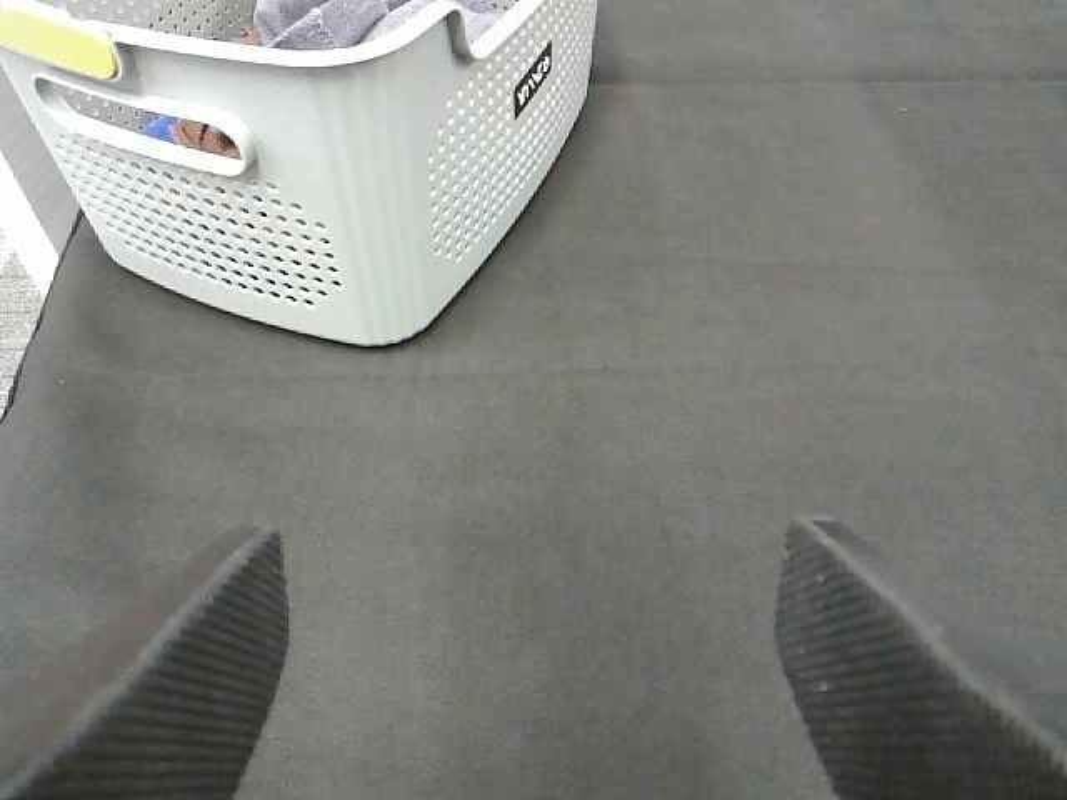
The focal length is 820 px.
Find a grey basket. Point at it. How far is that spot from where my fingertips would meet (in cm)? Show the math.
Where the fingertips would meet: at (529, 580), depth ≈ 12.1 cm
Grey basket: at (350, 235), depth ≈ 41.0 cm
Ahead = object depth - fingertip depth = 41.0 - 12.1 = 28.9 cm
Right of the fingertips ≈ -8.9 cm
Down from the fingertips ≈ -9.5 cm
Straight-line distance = √(ahead² + right² + down²) = √(28.9² + (-8.9)² + (-9.5)²) = 31.7 cm
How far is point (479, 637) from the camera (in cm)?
37.1
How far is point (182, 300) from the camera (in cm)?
51.3
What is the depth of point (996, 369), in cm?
48.2
